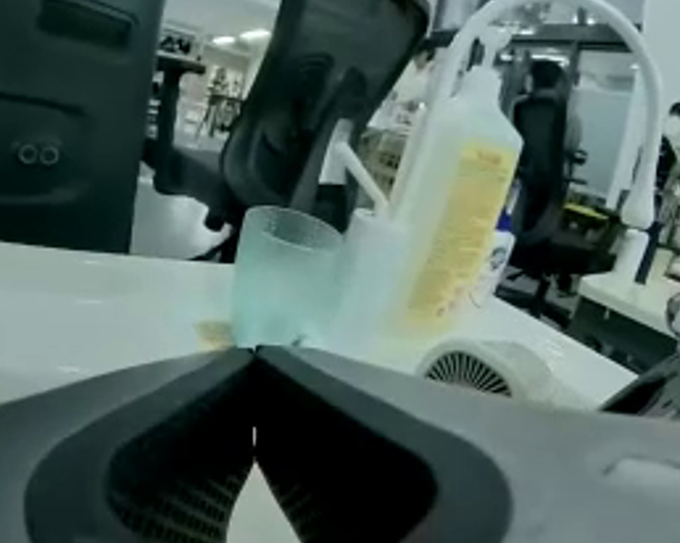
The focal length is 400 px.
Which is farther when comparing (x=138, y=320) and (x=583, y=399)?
(x=583, y=399)

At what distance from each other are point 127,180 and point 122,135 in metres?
0.073

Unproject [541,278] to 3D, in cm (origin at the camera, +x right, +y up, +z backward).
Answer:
(90.8, -6.2, -181.3)

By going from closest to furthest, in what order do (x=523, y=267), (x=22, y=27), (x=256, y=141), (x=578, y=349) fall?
(x=22, y=27), (x=578, y=349), (x=256, y=141), (x=523, y=267)

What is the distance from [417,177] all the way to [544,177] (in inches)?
57.18

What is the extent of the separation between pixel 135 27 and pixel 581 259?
1.723m

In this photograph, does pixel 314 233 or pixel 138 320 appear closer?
pixel 138 320

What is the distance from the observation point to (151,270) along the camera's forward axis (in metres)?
0.322

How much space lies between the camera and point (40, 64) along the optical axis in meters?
0.307

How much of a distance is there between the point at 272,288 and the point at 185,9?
5975 millimetres

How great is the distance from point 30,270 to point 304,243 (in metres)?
0.216

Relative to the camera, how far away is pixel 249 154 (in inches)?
31.15

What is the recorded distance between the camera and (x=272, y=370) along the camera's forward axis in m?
0.105

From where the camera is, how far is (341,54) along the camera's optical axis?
80.8 cm

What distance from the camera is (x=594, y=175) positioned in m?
4.204

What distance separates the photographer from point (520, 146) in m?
0.364

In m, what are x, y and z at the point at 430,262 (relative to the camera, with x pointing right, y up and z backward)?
(0.082, 0.007, -0.370)

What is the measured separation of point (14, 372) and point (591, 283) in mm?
1046

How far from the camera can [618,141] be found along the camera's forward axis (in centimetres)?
395.8

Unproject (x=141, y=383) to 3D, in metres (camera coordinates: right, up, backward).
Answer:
(-0.043, -0.027, -0.085)

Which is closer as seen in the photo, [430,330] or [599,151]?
[430,330]

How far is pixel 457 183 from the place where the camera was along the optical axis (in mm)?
343

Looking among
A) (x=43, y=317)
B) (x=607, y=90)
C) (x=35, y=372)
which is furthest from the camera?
(x=607, y=90)
